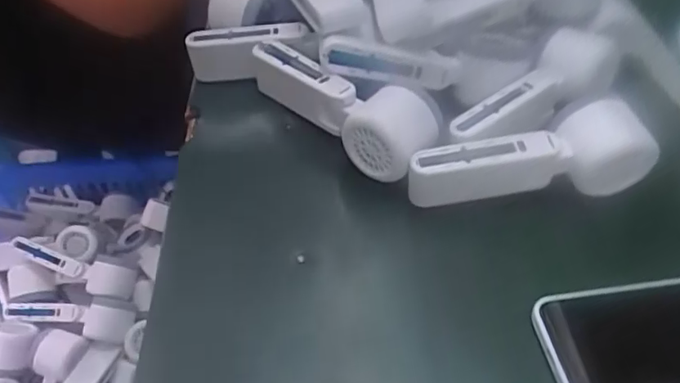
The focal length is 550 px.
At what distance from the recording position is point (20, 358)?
2.208ft

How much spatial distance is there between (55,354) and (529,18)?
656 millimetres

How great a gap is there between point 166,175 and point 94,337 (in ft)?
0.81

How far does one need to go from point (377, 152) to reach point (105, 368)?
50.1 centimetres

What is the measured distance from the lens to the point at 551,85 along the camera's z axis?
406 millimetres

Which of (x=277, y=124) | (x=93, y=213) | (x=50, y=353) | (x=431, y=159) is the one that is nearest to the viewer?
(x=431, y=159)

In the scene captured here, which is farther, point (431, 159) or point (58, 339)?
point (58, 339)

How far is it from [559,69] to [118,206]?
2.215 ft

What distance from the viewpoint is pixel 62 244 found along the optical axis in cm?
74.9

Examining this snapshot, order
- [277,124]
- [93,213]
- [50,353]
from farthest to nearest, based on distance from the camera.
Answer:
[93,213] > [50,353] > [277,124]

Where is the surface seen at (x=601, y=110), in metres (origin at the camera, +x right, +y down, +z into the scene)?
(0.176, -0.054, 0.371)

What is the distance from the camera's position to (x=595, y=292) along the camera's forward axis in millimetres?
331

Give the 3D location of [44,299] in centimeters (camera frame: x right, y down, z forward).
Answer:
(-37.8, 13.7, 70.5)

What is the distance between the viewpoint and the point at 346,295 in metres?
0.35

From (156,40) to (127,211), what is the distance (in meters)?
0.43

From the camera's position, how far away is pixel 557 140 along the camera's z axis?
370 mm

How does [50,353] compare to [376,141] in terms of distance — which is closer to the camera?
[376,141]

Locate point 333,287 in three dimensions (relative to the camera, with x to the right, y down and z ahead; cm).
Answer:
(-0.4, 6.2, 35.6)

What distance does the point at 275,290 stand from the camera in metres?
0.36

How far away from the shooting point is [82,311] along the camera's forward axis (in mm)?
698

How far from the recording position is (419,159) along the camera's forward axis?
367mm

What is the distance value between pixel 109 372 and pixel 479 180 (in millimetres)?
543

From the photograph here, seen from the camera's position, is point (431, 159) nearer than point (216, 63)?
Yes
